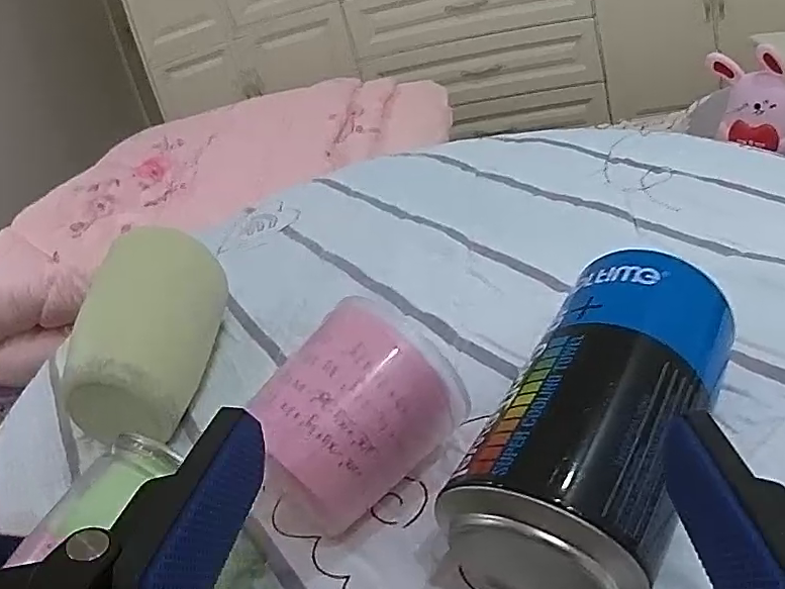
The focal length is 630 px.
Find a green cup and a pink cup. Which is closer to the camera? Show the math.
Green cup: pixel (144, 344), depth ≈ 26.2 cm
Pink cup: pixel (357, 414), depth ≈ 19.8 cm
Depths: 19.8 < 26.2
Closer: pink cup
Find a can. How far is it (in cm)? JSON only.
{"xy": [599, 445], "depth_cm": 15.0}
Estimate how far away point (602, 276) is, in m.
0.207
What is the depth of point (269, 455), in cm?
18.6
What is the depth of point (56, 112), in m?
2.639
